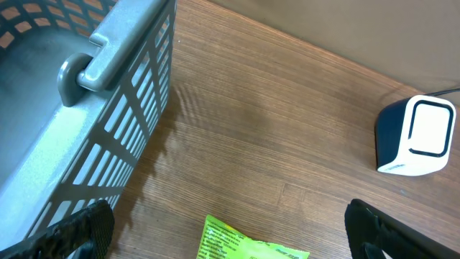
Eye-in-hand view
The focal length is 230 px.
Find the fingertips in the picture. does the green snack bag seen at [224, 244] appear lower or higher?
lower
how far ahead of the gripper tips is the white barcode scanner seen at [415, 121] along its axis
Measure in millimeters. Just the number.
257
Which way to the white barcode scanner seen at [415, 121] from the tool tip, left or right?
right
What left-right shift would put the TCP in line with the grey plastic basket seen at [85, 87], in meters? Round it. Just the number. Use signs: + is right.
-0.07
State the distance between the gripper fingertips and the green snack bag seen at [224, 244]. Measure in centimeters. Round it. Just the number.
24
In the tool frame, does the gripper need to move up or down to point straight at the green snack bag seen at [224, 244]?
down
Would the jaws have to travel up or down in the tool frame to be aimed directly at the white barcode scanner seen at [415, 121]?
down
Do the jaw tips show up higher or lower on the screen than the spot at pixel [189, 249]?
higher
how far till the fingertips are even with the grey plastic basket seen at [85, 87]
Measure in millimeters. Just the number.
46
